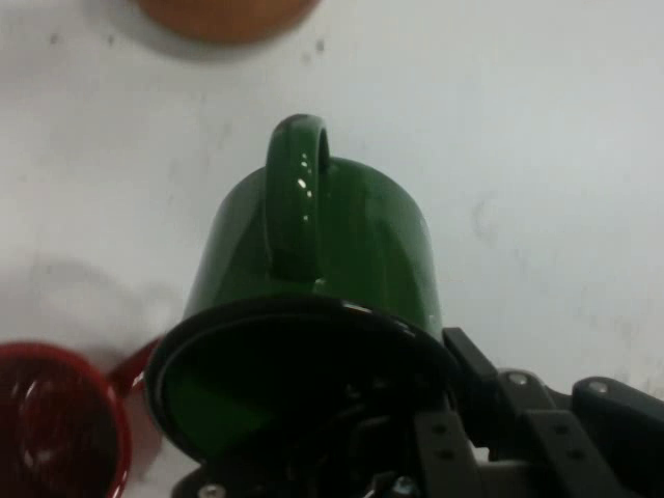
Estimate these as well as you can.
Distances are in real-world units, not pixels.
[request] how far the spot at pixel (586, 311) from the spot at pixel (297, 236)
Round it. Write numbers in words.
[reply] twelve inches
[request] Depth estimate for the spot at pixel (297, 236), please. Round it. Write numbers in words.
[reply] five inches
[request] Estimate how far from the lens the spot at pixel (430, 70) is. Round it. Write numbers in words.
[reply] sixteen inches
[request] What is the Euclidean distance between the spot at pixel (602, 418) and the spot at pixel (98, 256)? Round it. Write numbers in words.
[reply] twelve inches
